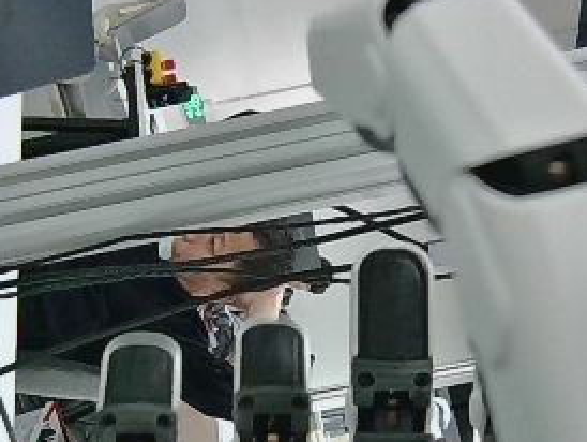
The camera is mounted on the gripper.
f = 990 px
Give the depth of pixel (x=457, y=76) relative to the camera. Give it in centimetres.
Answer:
12.4
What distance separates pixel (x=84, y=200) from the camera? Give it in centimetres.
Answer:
58.5
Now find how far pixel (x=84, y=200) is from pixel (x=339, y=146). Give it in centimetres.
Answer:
15.1
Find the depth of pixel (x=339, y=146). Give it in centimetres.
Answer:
58.1
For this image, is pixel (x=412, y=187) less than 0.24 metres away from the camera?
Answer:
Yes.
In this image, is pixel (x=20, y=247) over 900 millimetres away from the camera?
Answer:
No.
